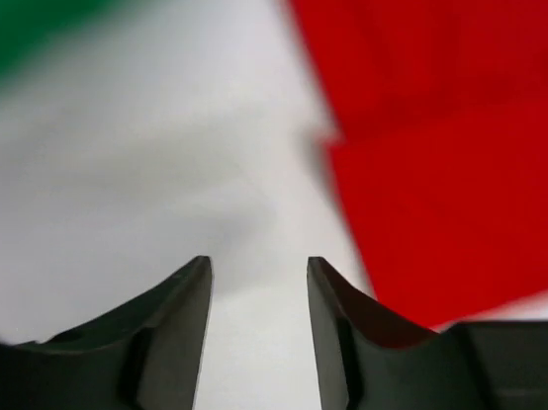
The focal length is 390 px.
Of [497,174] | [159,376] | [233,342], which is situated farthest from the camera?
[233,342]

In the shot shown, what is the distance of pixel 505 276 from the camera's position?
0.716 ft

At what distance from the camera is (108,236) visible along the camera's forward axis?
20.5 cm

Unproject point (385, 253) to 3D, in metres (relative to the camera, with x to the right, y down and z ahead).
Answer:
(0.061, 0.027, 0.211)

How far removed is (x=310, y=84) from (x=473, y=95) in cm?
7.4

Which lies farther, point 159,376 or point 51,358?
point 159,376

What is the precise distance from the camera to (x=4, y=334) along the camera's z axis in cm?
23.4

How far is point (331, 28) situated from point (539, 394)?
0.531ft

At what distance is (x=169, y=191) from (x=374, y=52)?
0.378 feet

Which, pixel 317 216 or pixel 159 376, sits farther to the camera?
pixel 317 216

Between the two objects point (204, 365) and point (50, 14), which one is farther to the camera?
point (204, 365)

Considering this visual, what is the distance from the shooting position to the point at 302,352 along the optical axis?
0.242 m

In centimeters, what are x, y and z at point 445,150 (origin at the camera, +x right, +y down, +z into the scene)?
(8.3, -2.6, 18.7)

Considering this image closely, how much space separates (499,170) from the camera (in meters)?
0.192

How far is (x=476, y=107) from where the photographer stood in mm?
178

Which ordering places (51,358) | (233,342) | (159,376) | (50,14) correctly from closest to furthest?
(51,358), (159,376), (50,14), (233,342)

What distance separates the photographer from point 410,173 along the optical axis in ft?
0.629

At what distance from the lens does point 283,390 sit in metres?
0.258

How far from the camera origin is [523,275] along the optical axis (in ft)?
0.716

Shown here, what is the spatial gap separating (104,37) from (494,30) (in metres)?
0.165

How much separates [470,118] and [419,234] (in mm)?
63

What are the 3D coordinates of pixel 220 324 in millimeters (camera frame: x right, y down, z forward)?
(-33, 73, 232)

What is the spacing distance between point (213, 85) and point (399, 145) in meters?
0.091
